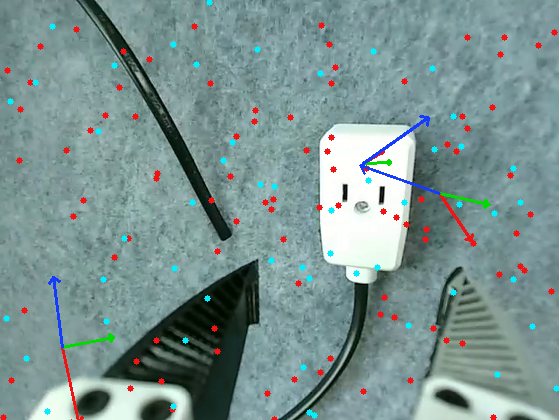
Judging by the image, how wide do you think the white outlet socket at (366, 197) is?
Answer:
28 mm
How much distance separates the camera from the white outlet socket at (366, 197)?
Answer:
126 mm
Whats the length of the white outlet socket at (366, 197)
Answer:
55 mm
